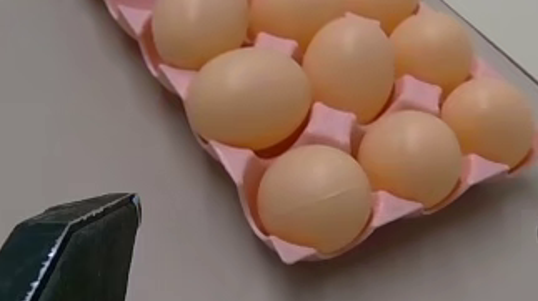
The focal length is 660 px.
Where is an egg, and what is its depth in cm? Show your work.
Position in the image: (313, 195)
Edge pixels: (261, 178), (370, 215)
Size in pixels = sqrt((370 - 261)^2 + (215 - 178)^2) = 115 px
Actual size: about 4.0 cm
Distance = focal length * actual size / size in pixels = 660 * 4.0 / 115 = 23.0 cm
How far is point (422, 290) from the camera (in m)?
0.246
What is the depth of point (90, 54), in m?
0.316
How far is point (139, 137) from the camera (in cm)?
28.5
